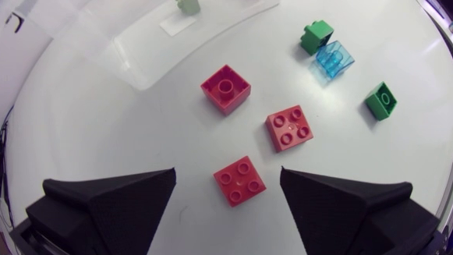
<question>4.6 cm of clearance, enough for the red four-stud brick at pixel (240, 181)?
Options: No | Yes</question>
<answer>Yes</answer>
<question>Need the farther of the red four-stud brick at pixel (240, 181) and the single-stud red brick at pixel (224, 88) from the camera.
Options: the red four-stud brick | the single-stud red brick</question>
<answer>the single-stud red brick</answer>
